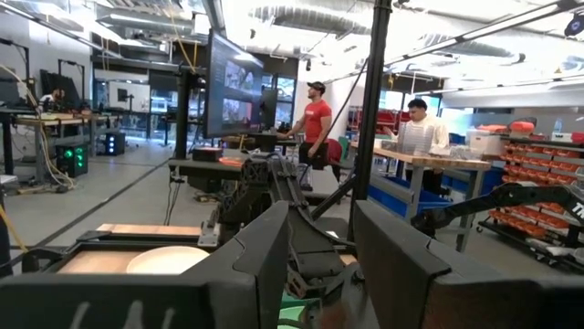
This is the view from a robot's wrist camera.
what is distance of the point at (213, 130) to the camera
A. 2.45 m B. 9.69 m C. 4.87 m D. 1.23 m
D.
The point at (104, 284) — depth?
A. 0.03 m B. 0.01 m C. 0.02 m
A.
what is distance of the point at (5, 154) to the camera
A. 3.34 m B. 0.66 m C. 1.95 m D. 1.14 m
A.
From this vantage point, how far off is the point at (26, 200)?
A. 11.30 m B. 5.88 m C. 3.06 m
C.
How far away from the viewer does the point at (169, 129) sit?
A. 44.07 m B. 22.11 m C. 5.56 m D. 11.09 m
C.
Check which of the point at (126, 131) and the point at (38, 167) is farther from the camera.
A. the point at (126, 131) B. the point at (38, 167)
A.
